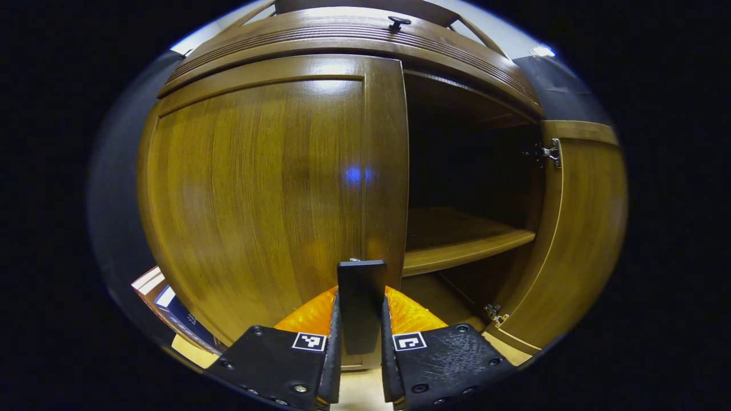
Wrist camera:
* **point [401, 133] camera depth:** 11.8 cm
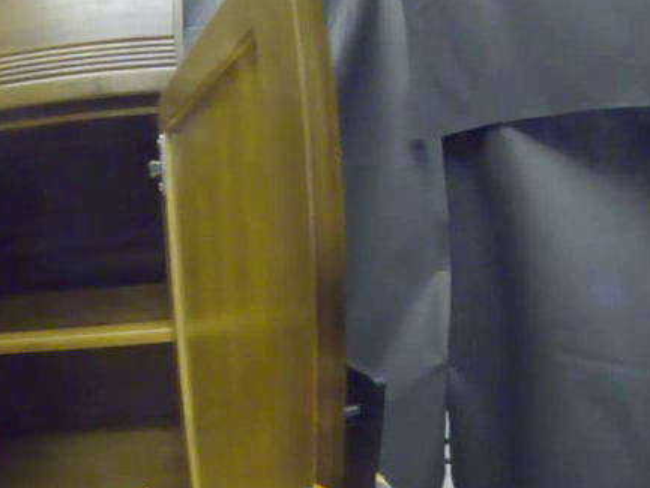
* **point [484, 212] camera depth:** 91.7 cm
